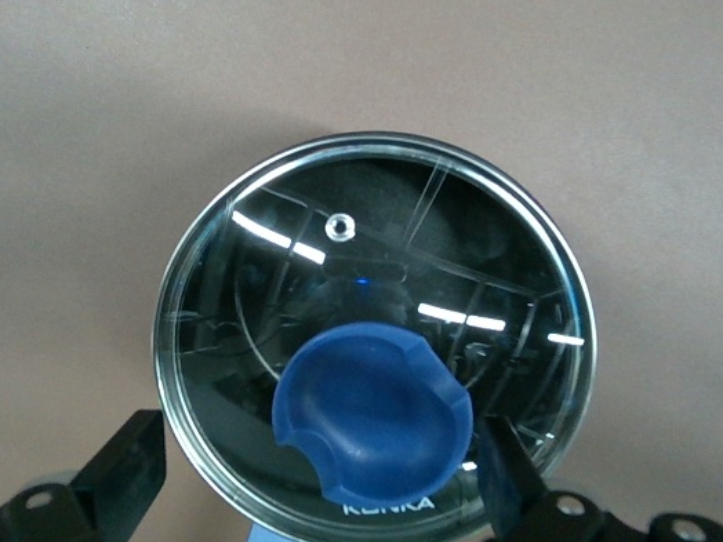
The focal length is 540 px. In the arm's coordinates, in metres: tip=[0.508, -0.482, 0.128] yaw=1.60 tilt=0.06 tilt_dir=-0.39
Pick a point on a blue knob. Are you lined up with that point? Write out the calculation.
Blue knob: pixel (371, 411)
Spot straight below the gripper: (322, 445)
Offset right in the image ≈ 0.015 m
Offset up in the image ≈ 0.016 m
Image right, in the arm's axes = (cos(yaw), sin(yaw)) = (cos(1.60), sin(1.60)) = (-0.029, 1.000)
Image up, in the arm's axes = (-sin(yaw), cos(yaw)) = (-1.000, -0.029)
Move = offset right × image right + offset up × image up = 0.015 × (-0.029, 1.000) + 0.016 × (-1.000, -0.029) = (-0.016, 0.015) m
Target = tip + move = (0.508, -0.482) + (-0.016, 0.015) = (0.492, -0.467) m
Distance to move = √((-0.016)² + 0.015²) = 0.022 m
Lined up (within 0.02 m)? 0.022 ≥ 0.02, so no
